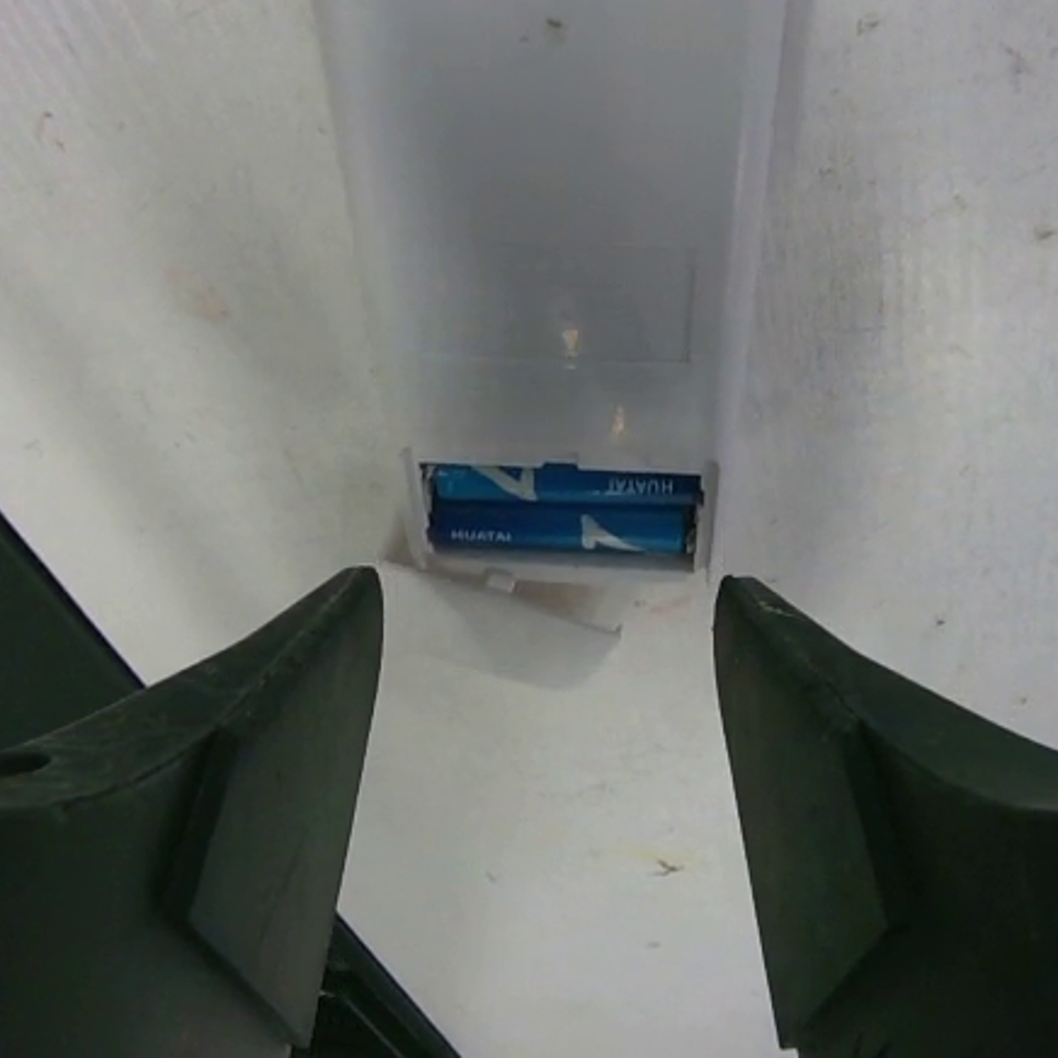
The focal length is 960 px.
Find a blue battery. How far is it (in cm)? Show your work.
Location: (457, 525)
Endpoints: (430, 526), (687, 531)
Span in pixels = √((687 − 430)² + (531 − 526)²) = 257 px
Actual span ≈ 4.4 cm
Depth = focal length × actual span ÷ span in pixels = 960 × 4.4 ÷ 257 = 16.4 cm
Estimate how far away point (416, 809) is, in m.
0.25
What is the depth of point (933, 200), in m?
0.13
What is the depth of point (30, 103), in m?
0.14
